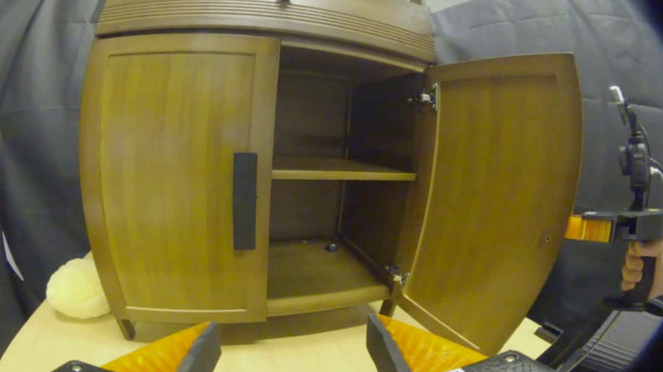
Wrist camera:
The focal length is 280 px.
which one is more distant the point at <364, 57> or the point at <458, 364>
Reply in plain English.

I'd go with the point at <364, 57>.

Could you check if the point at <503, 227> is closer to the camera than 5 inches?

No

Is distance camera to the point at <205, 187> smaller than 30 inches?

Yes

Is the point at <258, 60> less than 7.4 inches out from the lens?

No

How far does the camera sit from the point at <146, 146>? Reply in plain English.

I'd estimate 12.1 inches.

Camera distance of the point at <188, 82>? Reply in plain English.

Maybe 12.2 inches.

I want to know how far the point at <364, 57> is from the point at <258, 60>. Reply in plain English.

roughly 6.9 inches

How far apart, point to point, are the point at <503, 227> and the point at <188, 82>? Reply in plain English.

It comes to 19.0 inches.

